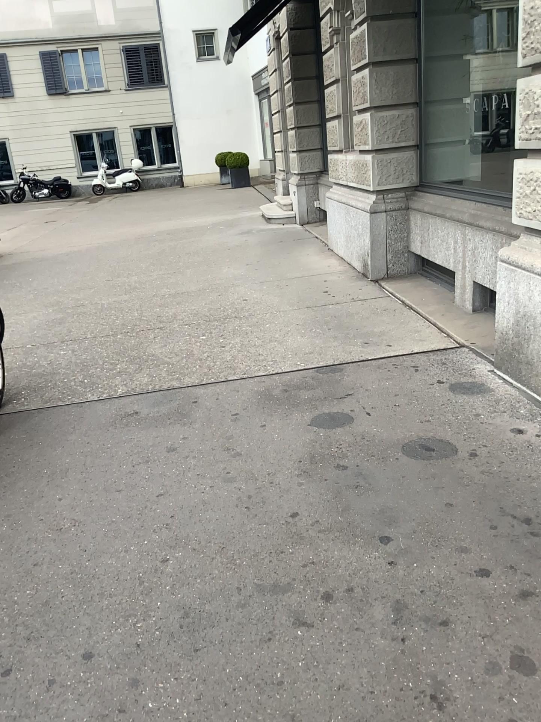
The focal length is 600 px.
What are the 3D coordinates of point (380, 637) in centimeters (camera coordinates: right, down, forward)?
(26, 65, 138)

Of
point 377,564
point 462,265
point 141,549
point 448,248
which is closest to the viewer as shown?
point 377,564

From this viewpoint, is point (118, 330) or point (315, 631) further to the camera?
point (118, 330)

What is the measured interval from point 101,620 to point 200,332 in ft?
9.17

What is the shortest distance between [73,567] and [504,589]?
1193mm

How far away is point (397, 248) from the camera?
4.96m

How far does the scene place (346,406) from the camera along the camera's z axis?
2.75 m

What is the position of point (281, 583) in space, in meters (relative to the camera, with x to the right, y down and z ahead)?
(0.03, 0.61, 1.59)

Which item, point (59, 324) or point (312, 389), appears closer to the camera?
point (312, 389)

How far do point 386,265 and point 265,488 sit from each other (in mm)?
3267

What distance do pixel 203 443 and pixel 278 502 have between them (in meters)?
0.64

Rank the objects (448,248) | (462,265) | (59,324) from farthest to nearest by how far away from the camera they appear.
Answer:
(59,324), (448,248), (462,265)

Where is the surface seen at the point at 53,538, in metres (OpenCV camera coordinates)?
(-0.69, 0.60, 1.93)

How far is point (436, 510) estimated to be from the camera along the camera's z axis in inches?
72.6

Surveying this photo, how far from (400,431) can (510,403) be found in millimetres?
547

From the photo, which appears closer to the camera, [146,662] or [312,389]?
[146,662]

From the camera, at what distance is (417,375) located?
3043mm

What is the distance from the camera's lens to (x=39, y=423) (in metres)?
3.00

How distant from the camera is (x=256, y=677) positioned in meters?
1.31

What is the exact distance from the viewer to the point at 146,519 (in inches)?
78.0

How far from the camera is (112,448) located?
2.58 m

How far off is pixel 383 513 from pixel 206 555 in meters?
0.56

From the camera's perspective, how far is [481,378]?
2.91m
